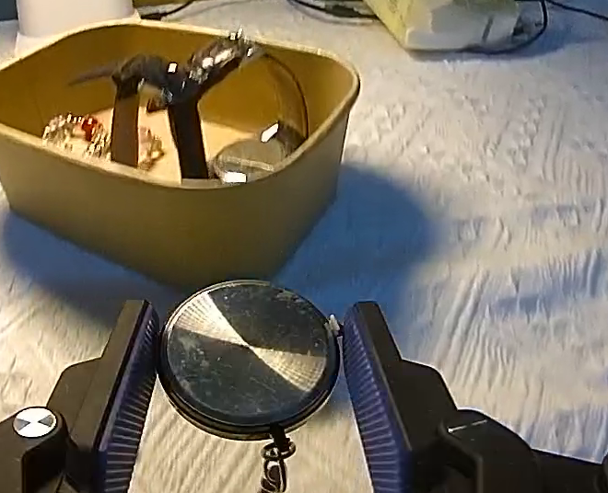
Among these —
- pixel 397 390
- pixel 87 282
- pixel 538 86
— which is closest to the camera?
pixel 397 390

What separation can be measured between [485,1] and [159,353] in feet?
1.12

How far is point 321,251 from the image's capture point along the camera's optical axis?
0.735 ft

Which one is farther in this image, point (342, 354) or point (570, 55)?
point (570, 55)

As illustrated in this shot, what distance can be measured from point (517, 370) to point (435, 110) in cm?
17.7

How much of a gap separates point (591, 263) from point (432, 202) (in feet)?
0.25

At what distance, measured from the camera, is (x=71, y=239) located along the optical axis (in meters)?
0.22

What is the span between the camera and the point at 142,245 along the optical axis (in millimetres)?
195

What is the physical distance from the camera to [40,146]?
18.0cm

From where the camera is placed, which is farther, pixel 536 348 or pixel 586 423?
pixel 536 348

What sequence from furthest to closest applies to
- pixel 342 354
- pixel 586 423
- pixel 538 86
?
pixel 538 86
pixel 586 423
pixel 342 354

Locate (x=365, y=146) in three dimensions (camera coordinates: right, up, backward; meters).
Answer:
(0.031, 0.050, -0.282)

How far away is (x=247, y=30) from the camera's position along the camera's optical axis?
0.41 m

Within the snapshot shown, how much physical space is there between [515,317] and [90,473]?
0.16m

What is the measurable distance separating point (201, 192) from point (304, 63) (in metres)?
0.11

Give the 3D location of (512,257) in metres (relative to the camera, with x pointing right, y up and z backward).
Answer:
(0.084, -0.006, -0.218)

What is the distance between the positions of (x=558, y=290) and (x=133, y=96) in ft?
0.58

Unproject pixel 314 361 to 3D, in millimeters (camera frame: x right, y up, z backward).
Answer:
(2, -24, -118)

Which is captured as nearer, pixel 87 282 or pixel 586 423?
pixel 586 423

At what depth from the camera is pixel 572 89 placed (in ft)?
1.10

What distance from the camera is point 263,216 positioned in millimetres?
184

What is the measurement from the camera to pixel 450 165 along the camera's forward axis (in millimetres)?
270

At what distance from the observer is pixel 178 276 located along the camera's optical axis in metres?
0.20
